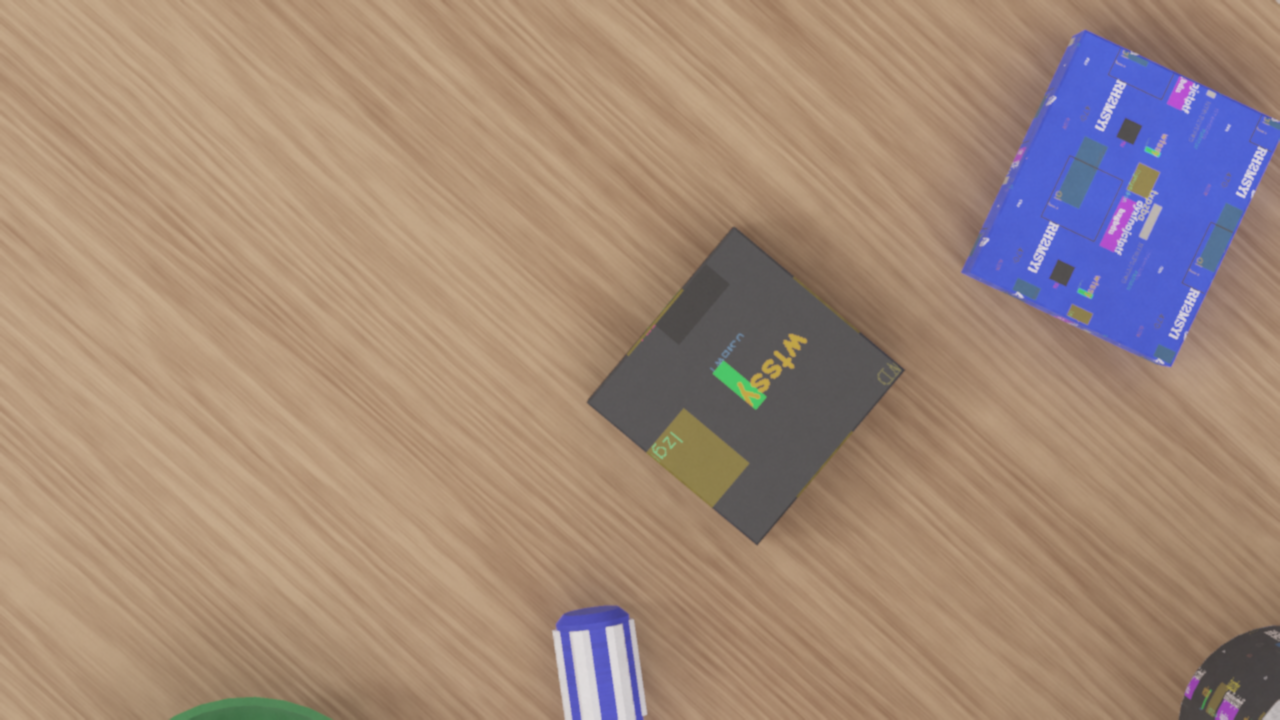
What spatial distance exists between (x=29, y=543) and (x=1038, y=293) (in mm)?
363

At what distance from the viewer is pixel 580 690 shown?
92.8 cm

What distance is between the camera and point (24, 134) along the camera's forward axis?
0.947 m

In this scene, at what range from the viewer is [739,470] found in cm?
92.5

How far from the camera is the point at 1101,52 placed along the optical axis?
918 mm

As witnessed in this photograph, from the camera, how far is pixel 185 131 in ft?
3.108

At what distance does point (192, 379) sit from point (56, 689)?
120 mm

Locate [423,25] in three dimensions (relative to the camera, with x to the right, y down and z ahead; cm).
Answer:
(-7.6, -11.7, 94.6)

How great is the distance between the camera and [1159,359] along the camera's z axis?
36.29 inches

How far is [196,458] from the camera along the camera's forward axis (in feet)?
3.121

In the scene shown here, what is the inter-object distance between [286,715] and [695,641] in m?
0.145

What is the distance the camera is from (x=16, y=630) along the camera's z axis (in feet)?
3.128

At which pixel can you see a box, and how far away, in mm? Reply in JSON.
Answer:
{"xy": [1123, 198], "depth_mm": 920}

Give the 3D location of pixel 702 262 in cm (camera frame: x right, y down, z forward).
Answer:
(2.2, -3.4, 94.8)

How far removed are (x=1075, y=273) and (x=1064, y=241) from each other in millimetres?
12
